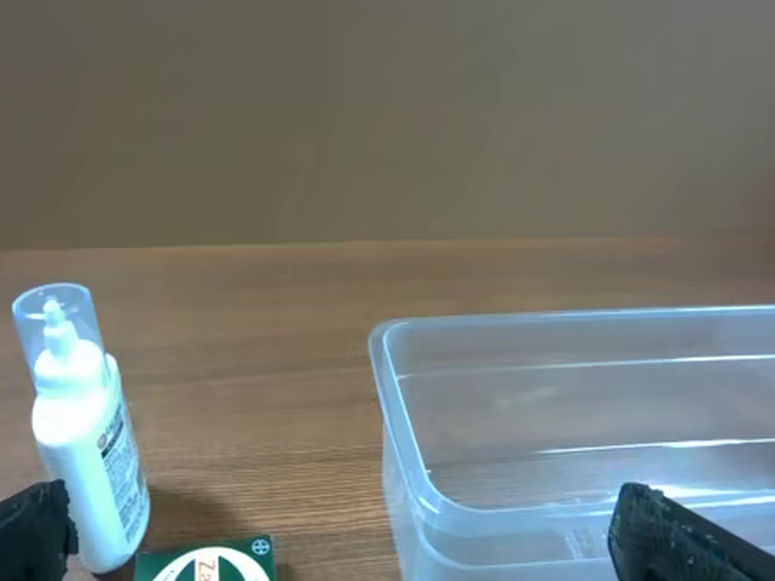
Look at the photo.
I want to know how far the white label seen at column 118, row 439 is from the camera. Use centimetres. 25.0
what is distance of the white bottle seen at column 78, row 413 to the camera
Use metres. 0.229
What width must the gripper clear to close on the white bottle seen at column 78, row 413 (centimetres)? 3.8
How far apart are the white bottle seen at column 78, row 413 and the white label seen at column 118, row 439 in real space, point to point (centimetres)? 2.7
